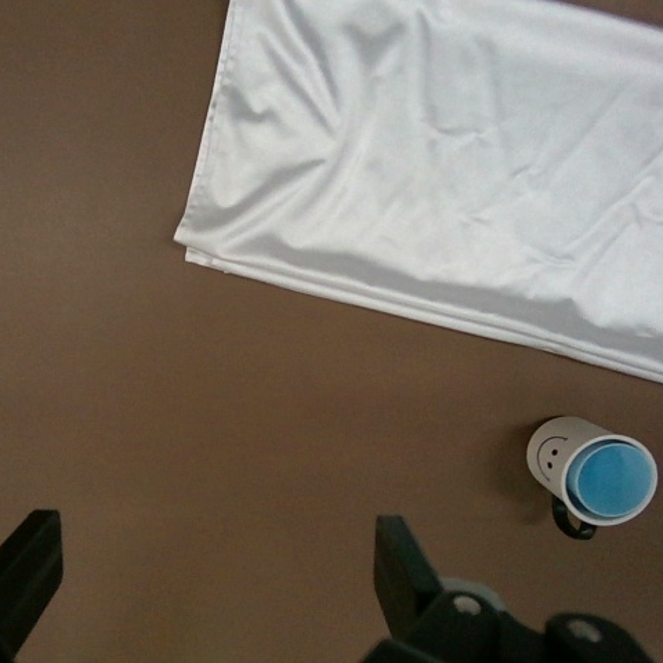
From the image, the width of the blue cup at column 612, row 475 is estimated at 8.5 centimeters.
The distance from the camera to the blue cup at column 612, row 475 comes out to 53.2 centimeters.
